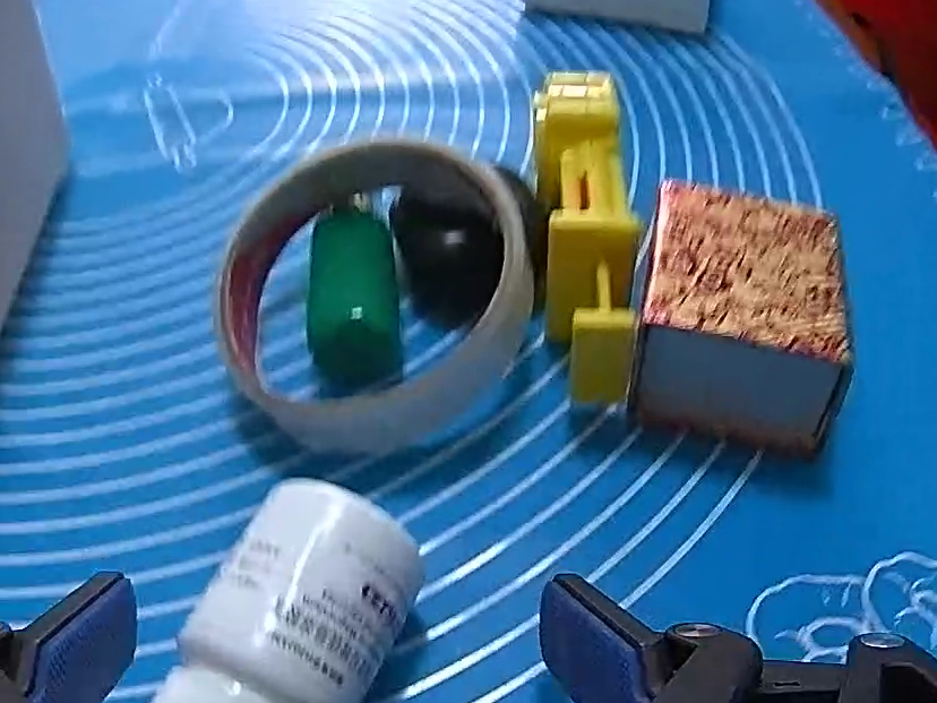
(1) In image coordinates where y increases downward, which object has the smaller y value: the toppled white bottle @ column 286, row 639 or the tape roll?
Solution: The tape roll
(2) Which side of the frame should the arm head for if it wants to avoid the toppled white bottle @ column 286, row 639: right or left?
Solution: Right
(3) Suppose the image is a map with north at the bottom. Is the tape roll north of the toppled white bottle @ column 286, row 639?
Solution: No
